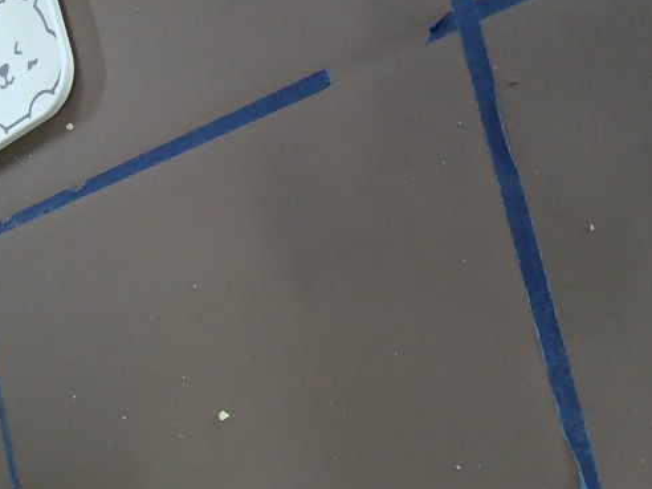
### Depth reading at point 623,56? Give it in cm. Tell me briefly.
About 25.8cm.

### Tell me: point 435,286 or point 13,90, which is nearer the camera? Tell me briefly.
Should be point 435,286.

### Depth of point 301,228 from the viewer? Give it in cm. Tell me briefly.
Estimated at 32.8cm.

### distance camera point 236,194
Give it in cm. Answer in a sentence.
It's roughly 34.7cm from the lens.

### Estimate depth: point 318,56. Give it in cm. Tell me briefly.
32.1cm or so.

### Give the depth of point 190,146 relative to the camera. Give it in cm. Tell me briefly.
Somewhere near 36.0cm.

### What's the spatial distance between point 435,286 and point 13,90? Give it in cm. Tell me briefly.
Best guess: 32.6cm.

